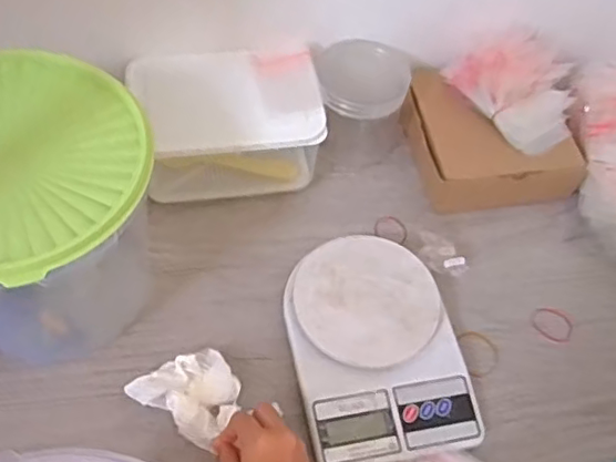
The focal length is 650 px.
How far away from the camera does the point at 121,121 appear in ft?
1.634

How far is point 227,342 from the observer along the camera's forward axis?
1.972 feet

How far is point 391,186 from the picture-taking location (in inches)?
29.14

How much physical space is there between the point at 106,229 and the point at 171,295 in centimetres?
19.0

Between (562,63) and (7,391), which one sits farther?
(562,63)

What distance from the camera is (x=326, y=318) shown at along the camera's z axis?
0.590 meters

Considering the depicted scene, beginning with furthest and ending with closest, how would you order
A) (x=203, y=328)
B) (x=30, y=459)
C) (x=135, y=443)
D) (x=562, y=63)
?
1. (x=562, y=63)
2. (x=203, y=328)
3. (x=135, y=443)
4. (x=30, y=459)

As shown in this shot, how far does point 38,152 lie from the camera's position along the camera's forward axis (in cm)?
48.9

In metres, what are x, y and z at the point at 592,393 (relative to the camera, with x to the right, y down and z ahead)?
(0.266, 0.154, 0.616)

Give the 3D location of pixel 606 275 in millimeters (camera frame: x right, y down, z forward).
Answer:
(312, 48, 700)

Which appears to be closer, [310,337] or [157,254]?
[310,337]

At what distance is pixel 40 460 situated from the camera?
355 mm

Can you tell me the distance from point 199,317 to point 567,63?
440 millimetres

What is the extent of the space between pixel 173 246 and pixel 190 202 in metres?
0.069

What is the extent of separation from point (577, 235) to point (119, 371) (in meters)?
0.496

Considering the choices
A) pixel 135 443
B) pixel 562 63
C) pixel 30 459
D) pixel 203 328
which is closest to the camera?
pixel 30 459

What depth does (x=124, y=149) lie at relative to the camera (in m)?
0.477

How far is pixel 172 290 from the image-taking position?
62.7 centimetres

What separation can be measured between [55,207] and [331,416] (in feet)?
0.928

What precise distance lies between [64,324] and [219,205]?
209 mm

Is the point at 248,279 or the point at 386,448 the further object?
the point at 248,279

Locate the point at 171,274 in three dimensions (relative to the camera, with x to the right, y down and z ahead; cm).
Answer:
(-13.5, 4.3, 63.7)

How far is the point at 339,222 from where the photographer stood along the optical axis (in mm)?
713
